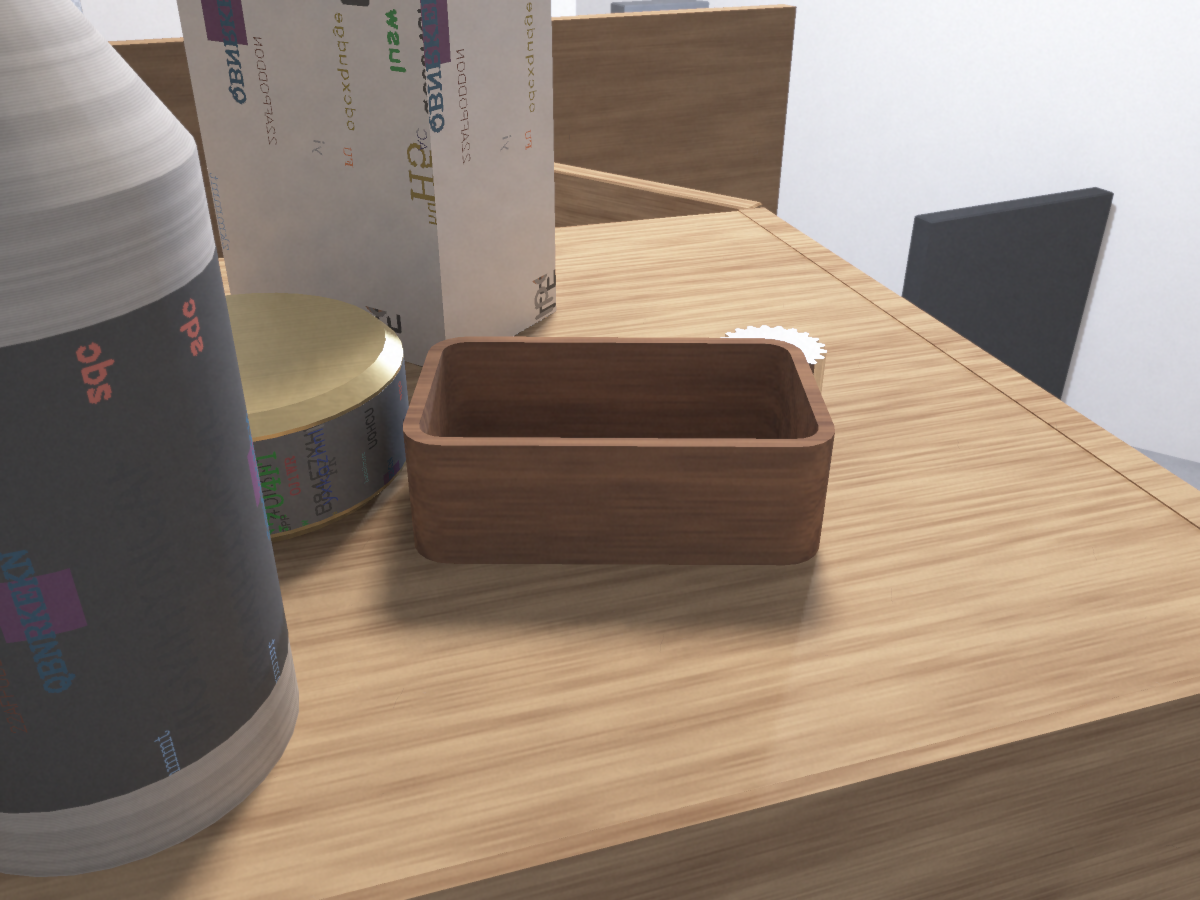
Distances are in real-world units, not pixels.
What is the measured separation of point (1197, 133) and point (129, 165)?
2874mm

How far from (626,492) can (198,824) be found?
107mm

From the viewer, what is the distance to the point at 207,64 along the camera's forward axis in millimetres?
323

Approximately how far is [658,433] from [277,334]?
10.5 centimetres

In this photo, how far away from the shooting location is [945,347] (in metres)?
0.35

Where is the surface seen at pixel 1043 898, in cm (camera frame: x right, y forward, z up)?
(9.7, 22.4, -9.8)

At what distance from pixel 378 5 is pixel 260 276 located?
112 mm

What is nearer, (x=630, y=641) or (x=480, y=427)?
(x=630, y=641)

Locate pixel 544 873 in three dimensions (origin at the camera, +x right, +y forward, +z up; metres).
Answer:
(-0.009, 0.169, -0.070)

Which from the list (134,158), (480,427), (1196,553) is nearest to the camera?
(134,158)

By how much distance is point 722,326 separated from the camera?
1.189ft

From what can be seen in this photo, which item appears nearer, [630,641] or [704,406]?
[630,641]

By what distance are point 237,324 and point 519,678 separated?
131 mm

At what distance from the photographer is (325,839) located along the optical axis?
17.2cm

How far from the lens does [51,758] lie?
153mm

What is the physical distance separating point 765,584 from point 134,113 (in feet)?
0.52

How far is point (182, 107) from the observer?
72.6cm

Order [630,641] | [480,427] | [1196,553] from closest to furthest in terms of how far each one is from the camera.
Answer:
[630,641]
[1196,553]
[480,427]

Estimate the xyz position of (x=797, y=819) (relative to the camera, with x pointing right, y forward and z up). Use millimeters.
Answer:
(35, 183, -66)

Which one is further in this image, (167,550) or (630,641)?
(630,641)

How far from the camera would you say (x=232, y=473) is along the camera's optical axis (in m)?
0.16

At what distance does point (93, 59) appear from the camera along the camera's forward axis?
132 mm

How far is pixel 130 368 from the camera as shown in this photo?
0.446 ft
